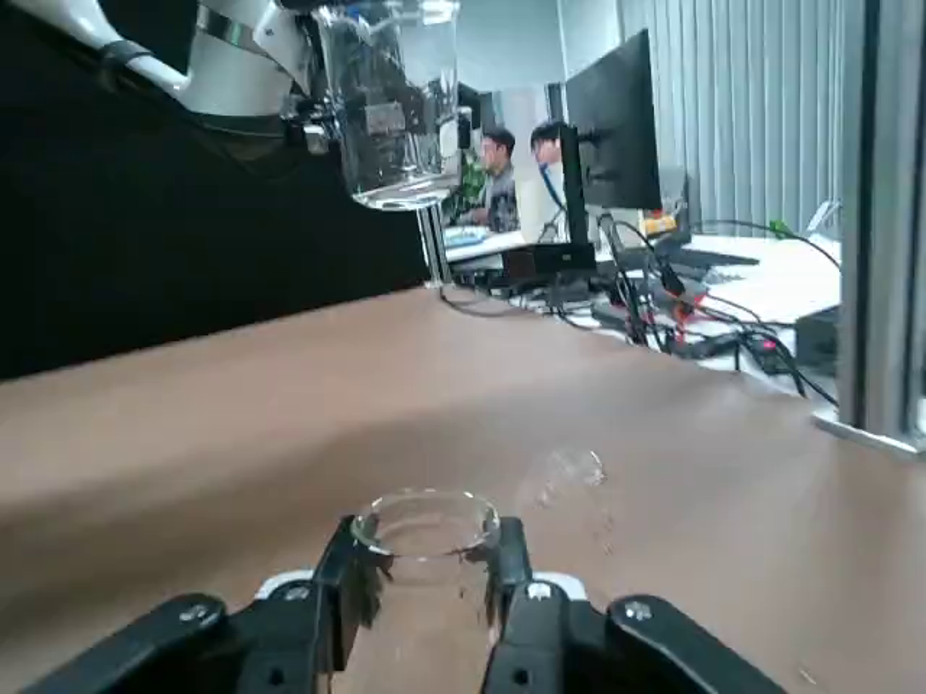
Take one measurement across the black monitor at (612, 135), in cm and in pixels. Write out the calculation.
Actual size ≈ 31.3 cm
Endpoints: (606, 54), (618, 207)
Size in pixels = √((618 - 606)² + (207 - 54)²) = 153 px
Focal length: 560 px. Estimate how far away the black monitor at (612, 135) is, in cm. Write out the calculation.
Depth = focal length × actual size / size in pixels = 560 × 31.3 / 153 = 114.6 cm
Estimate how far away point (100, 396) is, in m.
0.96
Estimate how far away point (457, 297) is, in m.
1.28
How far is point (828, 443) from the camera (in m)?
0.43
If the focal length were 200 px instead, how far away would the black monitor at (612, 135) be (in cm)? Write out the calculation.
Depth = focal length × actual size / size in pixels = 200 × 31.3 / 153 = 40.9 cm
